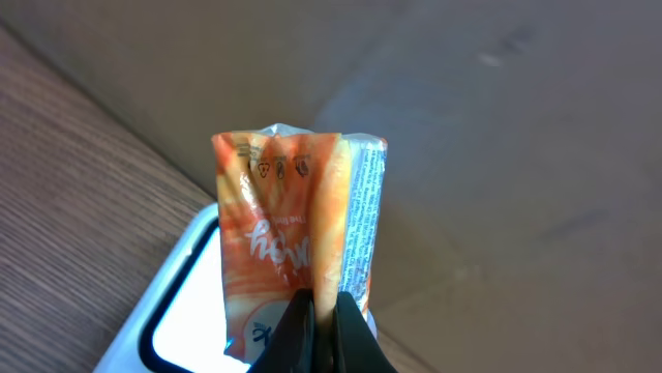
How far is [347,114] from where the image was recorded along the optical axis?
20.0cm

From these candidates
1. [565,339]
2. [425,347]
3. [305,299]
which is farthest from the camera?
[425,347]

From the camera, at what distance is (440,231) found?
0.224m

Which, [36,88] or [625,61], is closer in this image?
[625,61]

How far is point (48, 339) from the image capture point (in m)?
0.190

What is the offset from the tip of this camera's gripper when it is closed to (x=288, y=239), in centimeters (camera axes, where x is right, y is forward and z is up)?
(-1.1, 0.3, 1.9)

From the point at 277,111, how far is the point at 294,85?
2.4 cm

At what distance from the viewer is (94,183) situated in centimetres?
24.4

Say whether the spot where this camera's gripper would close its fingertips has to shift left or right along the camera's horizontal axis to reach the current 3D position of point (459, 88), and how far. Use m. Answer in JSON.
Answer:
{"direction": "right", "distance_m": 0.065}

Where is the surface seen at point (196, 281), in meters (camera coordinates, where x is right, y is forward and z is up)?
(-0.068, 0.172, -0.049)

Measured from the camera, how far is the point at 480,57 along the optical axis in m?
0.152

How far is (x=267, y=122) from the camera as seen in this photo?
23.2 centimetres

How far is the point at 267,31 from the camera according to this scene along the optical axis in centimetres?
19.0

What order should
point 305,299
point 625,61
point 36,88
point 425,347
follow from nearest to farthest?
point 305,299 < point 625,61 < point 36,88 < point 425,347

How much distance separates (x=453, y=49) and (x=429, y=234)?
0.405ft

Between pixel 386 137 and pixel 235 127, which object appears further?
pixel 235 127

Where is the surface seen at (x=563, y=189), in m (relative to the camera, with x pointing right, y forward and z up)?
(0.122, 0.172, -0.002)

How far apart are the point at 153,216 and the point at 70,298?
0.072 meters

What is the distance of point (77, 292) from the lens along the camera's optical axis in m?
0.207

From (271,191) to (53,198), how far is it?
214mm

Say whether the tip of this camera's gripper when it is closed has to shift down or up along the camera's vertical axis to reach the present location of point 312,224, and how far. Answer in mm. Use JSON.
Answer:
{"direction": "up", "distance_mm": 25}

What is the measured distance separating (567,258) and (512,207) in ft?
0.153

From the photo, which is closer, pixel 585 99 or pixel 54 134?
pixel 585 99

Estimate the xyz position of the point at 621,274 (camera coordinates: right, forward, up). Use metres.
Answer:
(0.165, 0.187, -0.050)

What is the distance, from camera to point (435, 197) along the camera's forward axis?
8.25 inches

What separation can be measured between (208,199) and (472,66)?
222 millimetres

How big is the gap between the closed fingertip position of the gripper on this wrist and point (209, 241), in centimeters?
10.7
